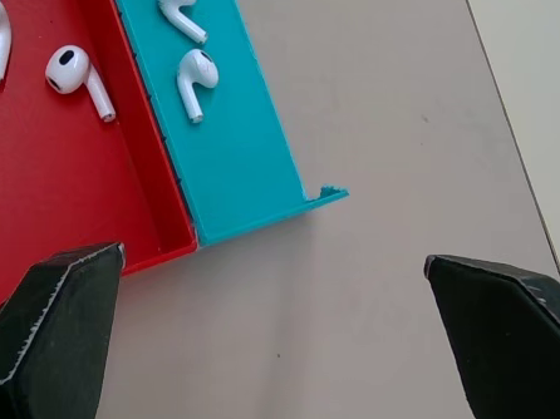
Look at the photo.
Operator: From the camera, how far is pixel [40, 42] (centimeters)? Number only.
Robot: 18.9
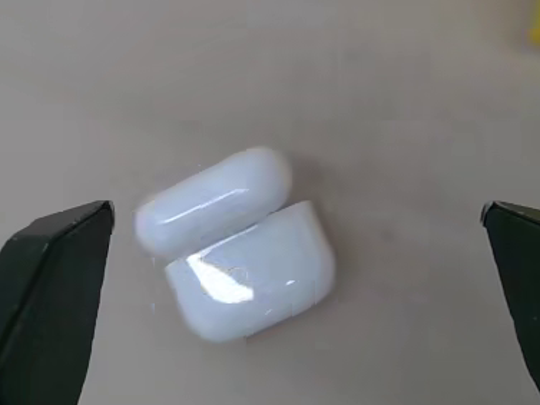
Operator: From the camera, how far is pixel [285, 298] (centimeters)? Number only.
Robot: 16.7
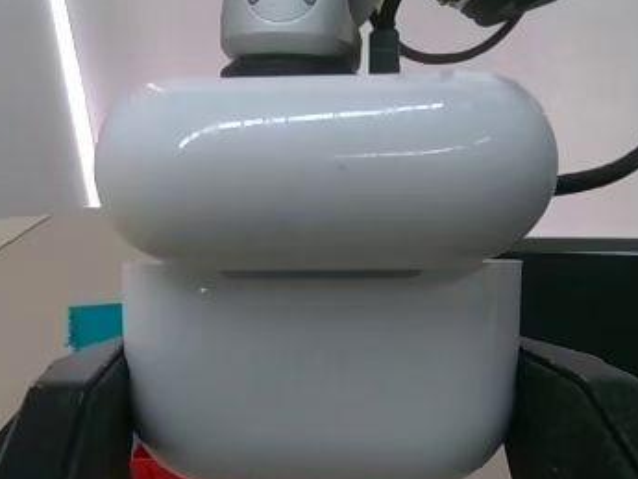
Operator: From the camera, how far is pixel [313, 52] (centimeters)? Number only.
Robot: 22.6
